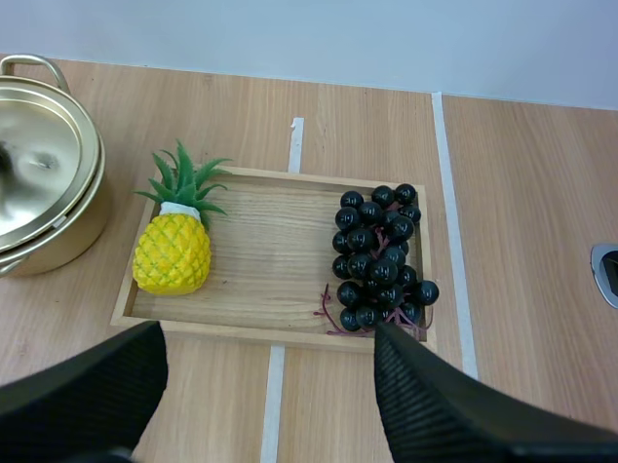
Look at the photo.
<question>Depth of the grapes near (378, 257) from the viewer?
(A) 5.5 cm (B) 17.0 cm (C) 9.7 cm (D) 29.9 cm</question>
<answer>D</answer>
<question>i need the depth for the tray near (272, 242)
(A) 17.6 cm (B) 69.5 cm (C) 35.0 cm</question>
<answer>C</answer>
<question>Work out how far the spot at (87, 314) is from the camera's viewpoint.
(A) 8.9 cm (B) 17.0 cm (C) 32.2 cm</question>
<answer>C</answer>
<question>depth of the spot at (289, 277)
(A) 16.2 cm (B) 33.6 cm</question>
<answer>B</answer>
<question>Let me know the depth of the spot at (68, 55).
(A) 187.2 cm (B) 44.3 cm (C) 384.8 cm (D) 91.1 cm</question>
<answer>B</answer>
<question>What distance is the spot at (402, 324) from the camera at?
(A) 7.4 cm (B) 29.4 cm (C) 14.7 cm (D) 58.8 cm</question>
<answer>B</answer>
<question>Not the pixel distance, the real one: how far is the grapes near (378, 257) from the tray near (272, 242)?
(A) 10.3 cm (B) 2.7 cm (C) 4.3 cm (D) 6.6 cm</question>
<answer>A</answer>
